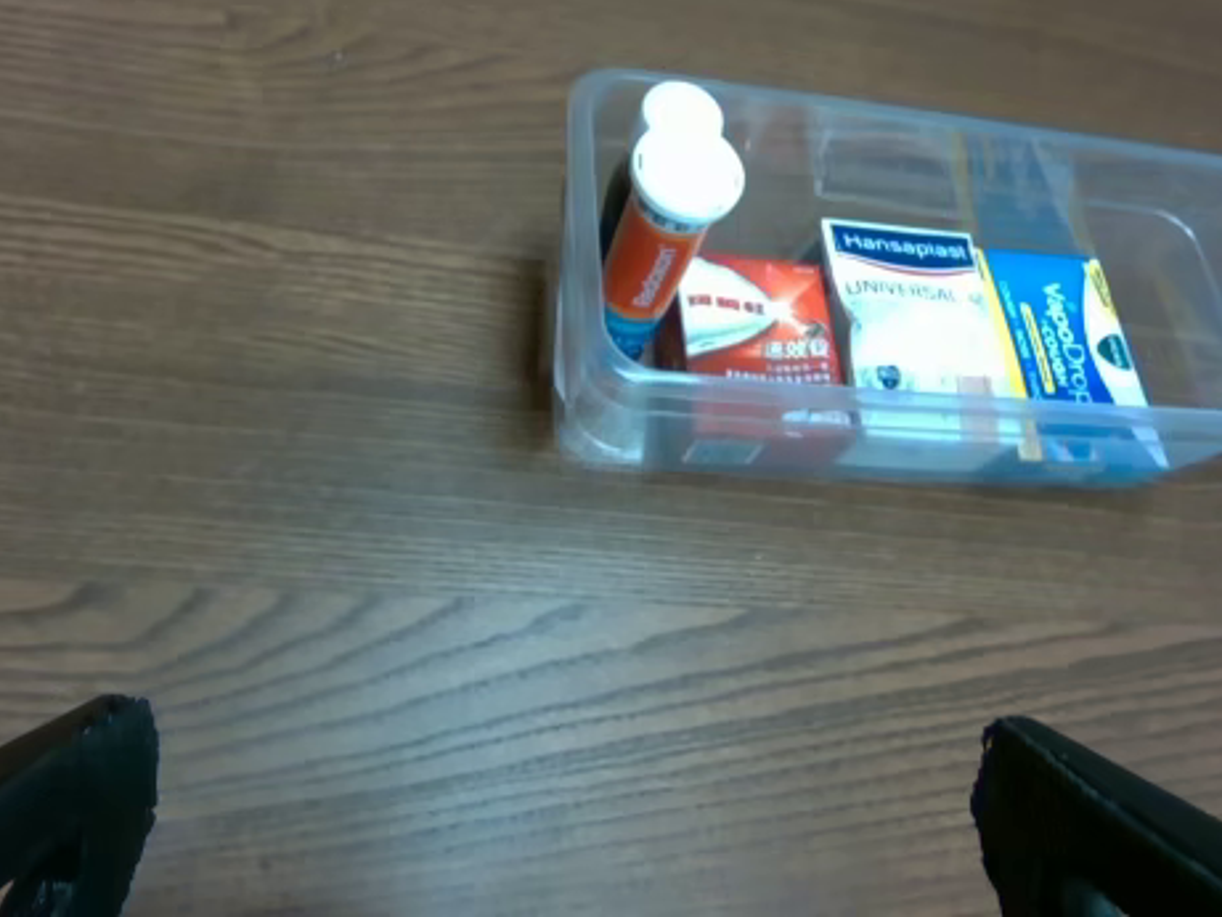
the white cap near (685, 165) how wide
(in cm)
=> 3.3 cm.
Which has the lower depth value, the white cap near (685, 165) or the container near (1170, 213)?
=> The white cap.
